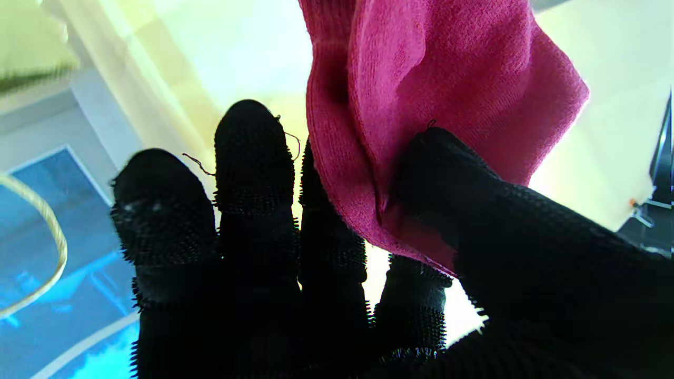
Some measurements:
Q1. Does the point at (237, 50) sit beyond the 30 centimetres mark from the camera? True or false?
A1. True

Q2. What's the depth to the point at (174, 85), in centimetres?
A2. Looking through the camera, the point at (174, 85) is about 36.2 centimetres away.

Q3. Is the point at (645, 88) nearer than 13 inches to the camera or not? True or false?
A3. False

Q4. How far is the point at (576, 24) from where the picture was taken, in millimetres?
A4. From the lens, the point at (576, 24) is about 642 millimetres away.

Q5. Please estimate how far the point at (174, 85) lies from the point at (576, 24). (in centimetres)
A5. The distance of the point at (174, 85) from the point at (576, 24) is about 83.9 centimetres.

